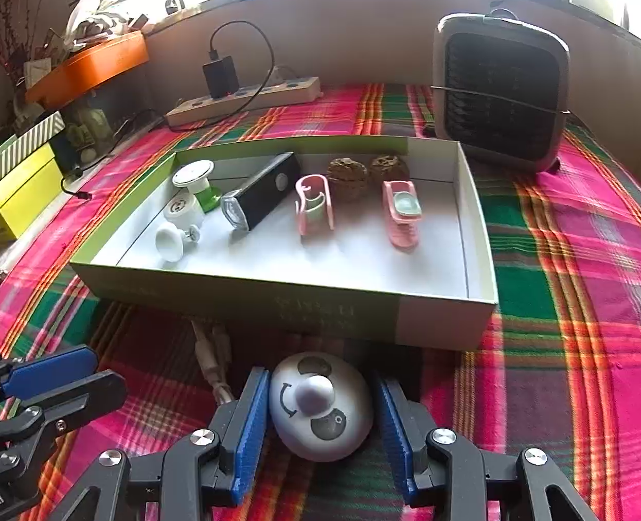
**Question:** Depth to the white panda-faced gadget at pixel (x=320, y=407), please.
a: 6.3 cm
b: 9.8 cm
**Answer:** b: 9.8 cm

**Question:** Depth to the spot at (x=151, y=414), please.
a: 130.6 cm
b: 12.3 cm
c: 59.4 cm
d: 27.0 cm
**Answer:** b: 12.3 cm

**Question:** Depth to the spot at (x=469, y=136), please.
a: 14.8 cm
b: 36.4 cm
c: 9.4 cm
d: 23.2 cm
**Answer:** d: 23.2 cm

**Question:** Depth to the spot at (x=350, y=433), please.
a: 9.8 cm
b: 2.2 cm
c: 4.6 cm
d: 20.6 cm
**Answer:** a: 9.8 cm

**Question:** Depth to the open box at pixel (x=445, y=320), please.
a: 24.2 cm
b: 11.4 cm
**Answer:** b: 11.4 cm

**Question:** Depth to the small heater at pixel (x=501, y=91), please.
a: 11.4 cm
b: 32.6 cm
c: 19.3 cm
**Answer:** c: 19.3 cm

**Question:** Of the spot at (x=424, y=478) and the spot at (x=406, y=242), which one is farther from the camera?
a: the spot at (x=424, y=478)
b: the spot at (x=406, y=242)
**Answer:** b: the spot at (x=406, y=242)

